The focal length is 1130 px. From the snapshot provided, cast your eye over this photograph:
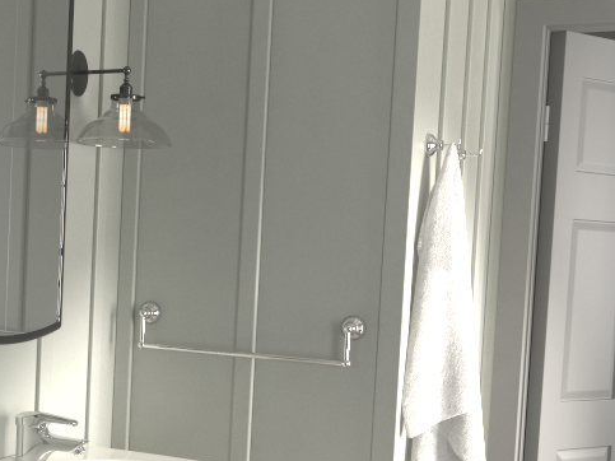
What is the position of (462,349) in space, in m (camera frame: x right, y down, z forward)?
(0.36, 0.29, 2.78)

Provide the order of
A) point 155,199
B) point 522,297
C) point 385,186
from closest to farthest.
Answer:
point 385,186 < point 155,199 < point 522,297

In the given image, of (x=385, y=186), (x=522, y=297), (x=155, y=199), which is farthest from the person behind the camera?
(x=522, y=297)

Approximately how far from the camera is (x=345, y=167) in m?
2.77

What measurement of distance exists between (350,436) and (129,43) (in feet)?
3.80

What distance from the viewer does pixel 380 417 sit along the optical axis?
107 inches

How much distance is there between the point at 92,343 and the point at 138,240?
31 cm

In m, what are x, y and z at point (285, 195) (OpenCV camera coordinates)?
(-0.05, -0.09, 2.82)

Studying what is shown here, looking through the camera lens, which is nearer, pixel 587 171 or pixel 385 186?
pixel 385 186

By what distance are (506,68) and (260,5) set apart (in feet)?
3.62

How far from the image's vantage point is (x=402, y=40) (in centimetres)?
273

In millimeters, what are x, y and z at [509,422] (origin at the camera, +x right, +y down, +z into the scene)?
(617, 597, 3623)

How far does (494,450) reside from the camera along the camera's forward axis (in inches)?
143

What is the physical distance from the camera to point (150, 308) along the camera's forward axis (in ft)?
9.55

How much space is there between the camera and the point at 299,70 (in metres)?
2.82

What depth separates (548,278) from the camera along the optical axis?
367 centimetres

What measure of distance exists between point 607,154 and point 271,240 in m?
1.45

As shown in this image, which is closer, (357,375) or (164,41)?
(357,375)

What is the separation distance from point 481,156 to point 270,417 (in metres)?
1.10

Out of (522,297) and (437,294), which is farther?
(522,297)

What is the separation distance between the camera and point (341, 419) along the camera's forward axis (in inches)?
108

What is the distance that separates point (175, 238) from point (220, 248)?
0.43 ft

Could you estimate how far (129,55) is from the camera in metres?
2.97
